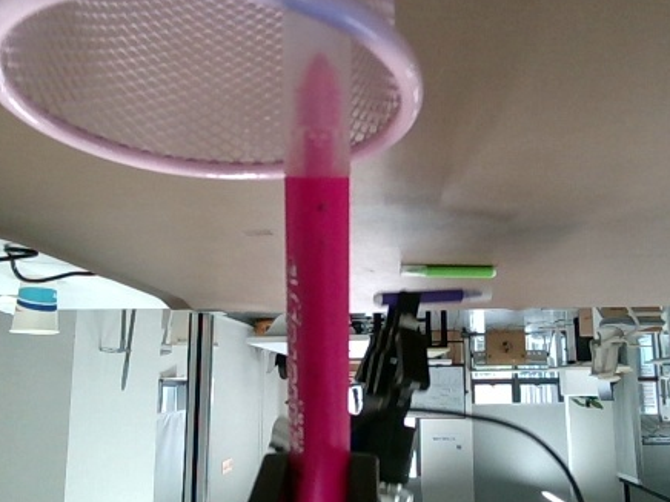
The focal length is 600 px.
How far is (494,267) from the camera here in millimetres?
783

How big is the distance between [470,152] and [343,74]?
0.298 m

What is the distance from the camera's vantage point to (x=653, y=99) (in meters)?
0.330

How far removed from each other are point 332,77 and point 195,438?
121.8 centimetres

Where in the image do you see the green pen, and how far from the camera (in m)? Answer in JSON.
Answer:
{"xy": [447, 272], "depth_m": 0.790}

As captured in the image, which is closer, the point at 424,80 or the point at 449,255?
the point at 424,80

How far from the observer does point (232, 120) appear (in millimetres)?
167

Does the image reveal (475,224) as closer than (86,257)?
Yes

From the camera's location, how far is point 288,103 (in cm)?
13.0

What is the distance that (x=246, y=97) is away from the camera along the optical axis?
16.5 cm

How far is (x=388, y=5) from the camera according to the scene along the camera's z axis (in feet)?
0.448

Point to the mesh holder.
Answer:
(128, 60)

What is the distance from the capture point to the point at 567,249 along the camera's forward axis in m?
0.691

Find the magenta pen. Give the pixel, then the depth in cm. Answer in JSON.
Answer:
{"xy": [317, 320], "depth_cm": 13.9}

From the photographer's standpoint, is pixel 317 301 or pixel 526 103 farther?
pixel 526 103

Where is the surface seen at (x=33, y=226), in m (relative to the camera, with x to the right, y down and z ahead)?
(-0.299, -0.024, 0.602)

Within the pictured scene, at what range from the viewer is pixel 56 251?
708 millimetres

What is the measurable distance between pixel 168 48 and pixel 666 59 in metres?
0.251

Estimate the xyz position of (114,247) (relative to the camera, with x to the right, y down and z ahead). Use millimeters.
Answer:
(-251, -3, 690)

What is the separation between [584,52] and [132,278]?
73.0cm
